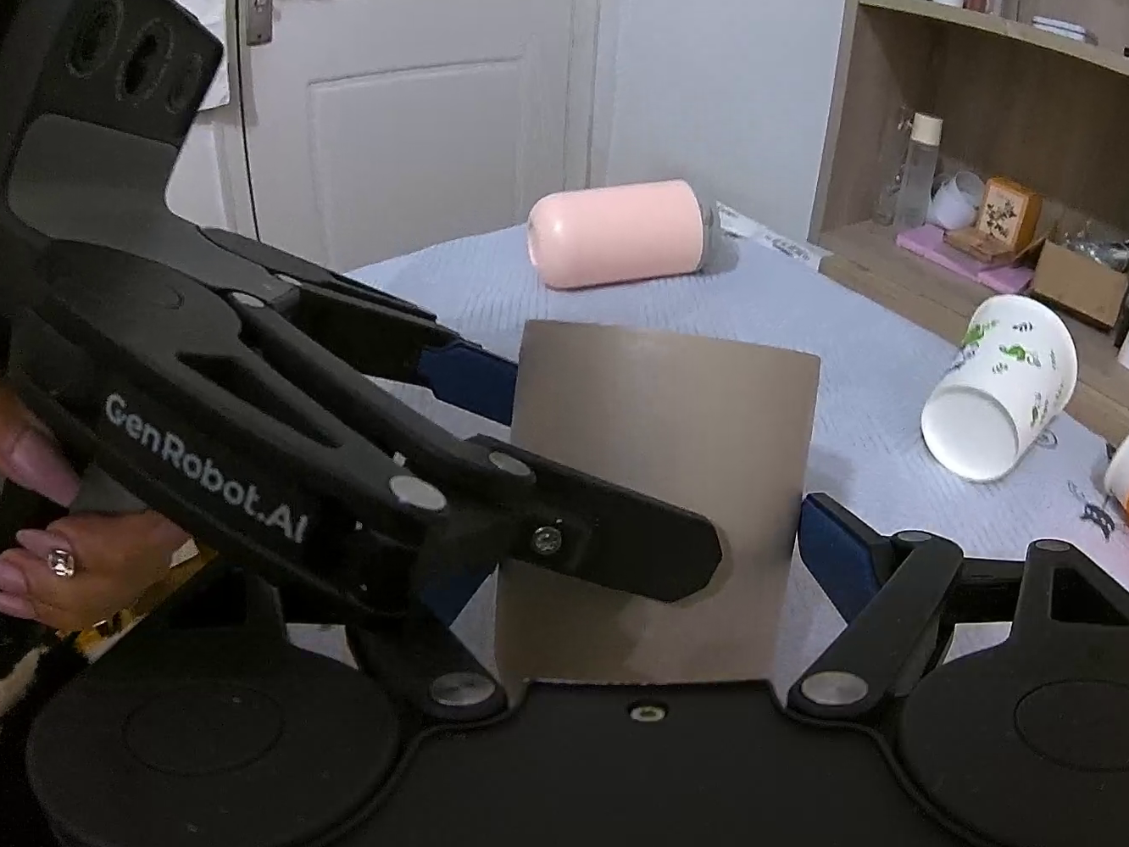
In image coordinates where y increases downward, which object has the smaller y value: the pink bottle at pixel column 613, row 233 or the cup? the pink bottle
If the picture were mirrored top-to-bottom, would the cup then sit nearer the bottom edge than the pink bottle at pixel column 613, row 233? no
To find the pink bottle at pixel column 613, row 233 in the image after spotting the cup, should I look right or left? left
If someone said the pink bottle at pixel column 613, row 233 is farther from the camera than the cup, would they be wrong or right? right
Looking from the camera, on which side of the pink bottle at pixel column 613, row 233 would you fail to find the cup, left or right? left
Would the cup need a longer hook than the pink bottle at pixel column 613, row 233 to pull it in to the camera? no
